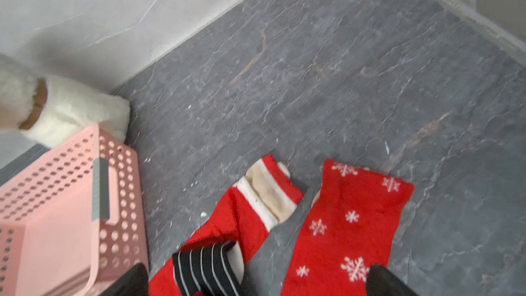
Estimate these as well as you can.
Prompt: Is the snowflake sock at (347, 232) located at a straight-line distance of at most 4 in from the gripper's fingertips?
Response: no

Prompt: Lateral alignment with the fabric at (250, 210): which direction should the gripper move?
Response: left

